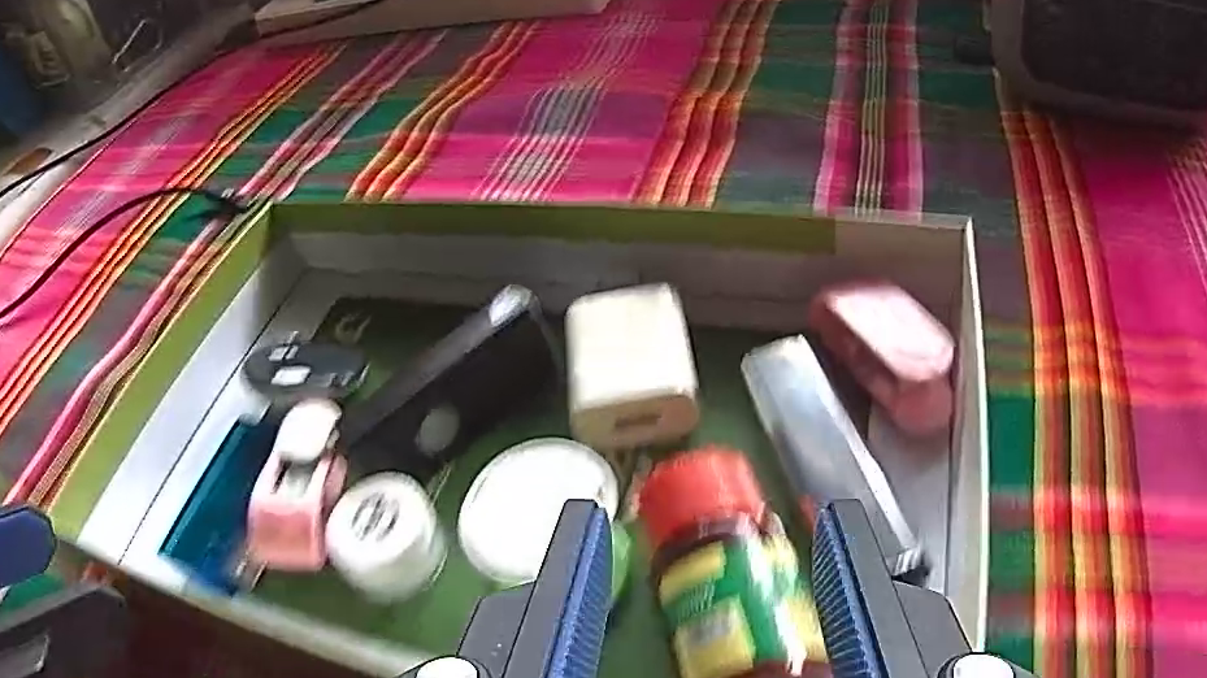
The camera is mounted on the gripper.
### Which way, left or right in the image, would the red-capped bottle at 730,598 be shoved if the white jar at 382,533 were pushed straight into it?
Right.

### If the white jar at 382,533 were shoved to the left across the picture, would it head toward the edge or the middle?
The edge.

